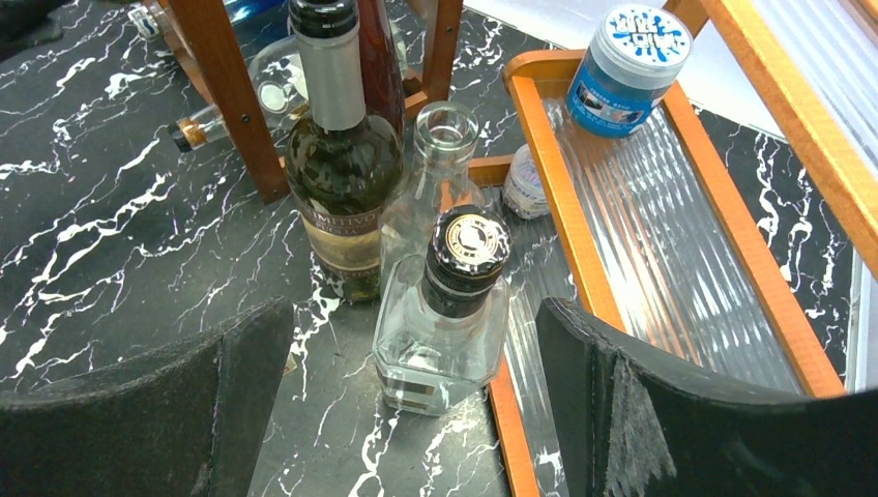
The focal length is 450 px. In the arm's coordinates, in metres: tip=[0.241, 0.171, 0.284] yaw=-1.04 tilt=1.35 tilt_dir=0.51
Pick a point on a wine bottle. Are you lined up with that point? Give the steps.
Wine bottle: pixel (343, 154)
Spot straight below the gripper: (410, 364)
Offset right in the picture ≈ -0.040 m
Offset up in the picture ≈ 0.112 m
Picture right, in the arm's axes = (cos(yaw), sin(yaw)) = (cos(-1.04), sin(-1.04)) = (0.506, -0.862)
Picture up, in the arm's axes = (-sin(yaw), cos(yaw)) = (0.862, 0.506)
Move = offset right · picture right + offset up · picture up = -0.040 · (0.506, -0.862) + 0.112 · (0.862, 0.506) = (0.076, 0.091) m
New position = tip + move = (0.241, 0.171) + (0.076, 0.091) = (0.317, 0.262) m
Length of the move = √(0.076² + 0.091²) = 0.119 m
Lined up (within 0.02 m)? 0.119 ≥ 0.02, so no
